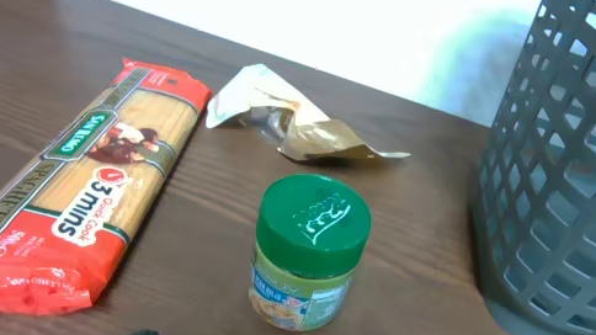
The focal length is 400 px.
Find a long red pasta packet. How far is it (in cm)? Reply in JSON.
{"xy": [47, 238], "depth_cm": 23.3}
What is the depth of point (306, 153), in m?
0.396
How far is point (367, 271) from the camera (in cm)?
32.3
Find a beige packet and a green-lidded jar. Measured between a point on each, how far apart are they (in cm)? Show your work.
Beige packet: at (257, 100), depth ≈ 40.6 cm
Green-lidded jar: at (314, 214), depth ≈ 22.8 cm
Offset in the image plane ≈ 13.9 cm
Depth offset = 40.6 - 22.8 = 17.8 cm
Distance = sqrt(offset in the image plane^2 + depth offset^2) = sqrt(13.9^2 + 17.8^2) = 22.6 cm
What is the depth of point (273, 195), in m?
0.229
